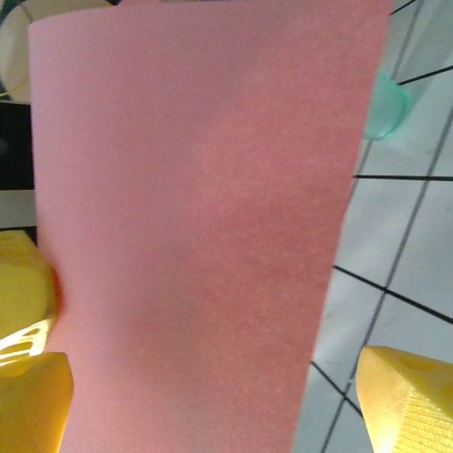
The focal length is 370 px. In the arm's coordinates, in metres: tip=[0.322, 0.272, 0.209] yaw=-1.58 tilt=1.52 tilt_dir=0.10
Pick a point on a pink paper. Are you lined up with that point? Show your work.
Pink paper: pixel (198, 126)
Spot straight below the gripper: right of the picture
Offset right in the picture ≈ 0.047 m (measured in the arm's xy plane; from this camera angle, the point appears left of the landing spot)
Offset up in the picture ≈ 0.026 m
Picture right, in the arm's axes = (cos(yaw), sin(yaw)) = (cos(-1.58), sin(-1.58)) = (-0.009, -1.000)
Picture up, in the arm's axes = (-sin(yaw), cos(yaw)) = (1.000, -0.009)
Move = offset right · picture right + offset up · picture up = 0.047 · (-0.009, -1.000) + 0.026 · (1.000, -0.009) = (0.026, -0.047) m
Goal = tip + move = (0.322, 0.272) + (0.026, -0.047) = (0.348, 0.225) m
Distance to move = √(0.026² + (-0.047)²) = 0.054 m
Lined up (within 0.02 m)? 0.054 ≥ 0.02, so no
